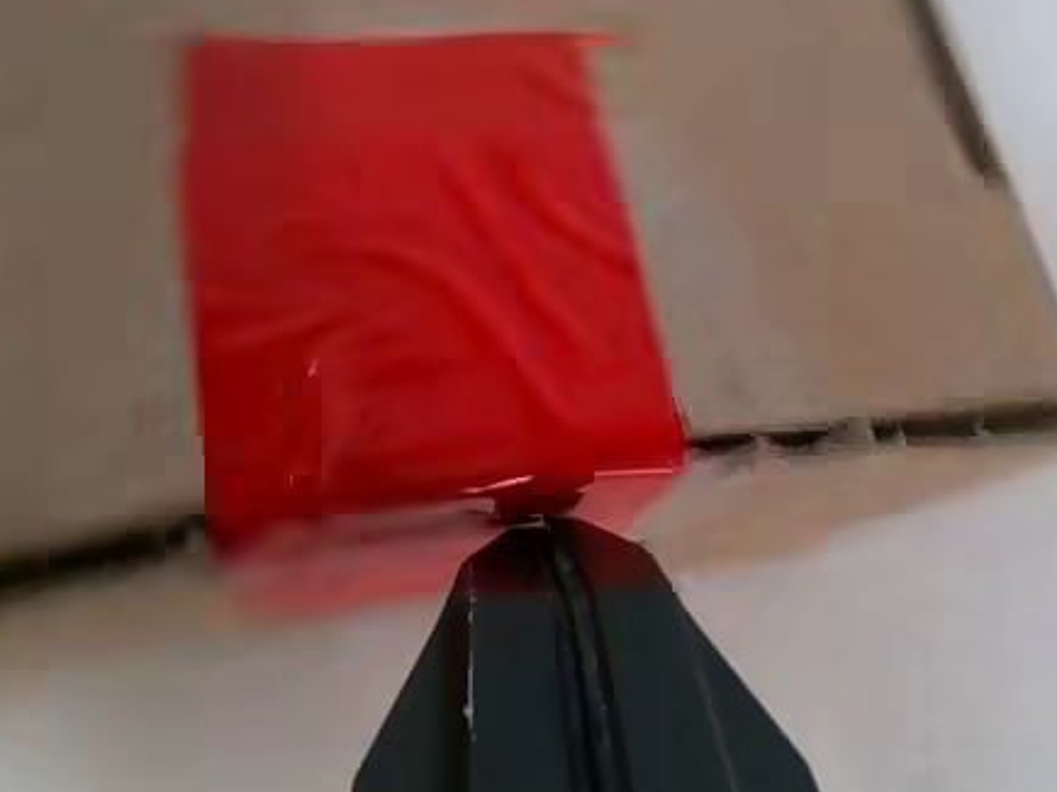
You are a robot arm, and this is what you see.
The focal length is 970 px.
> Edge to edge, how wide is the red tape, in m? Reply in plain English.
Close to 0.042 m.
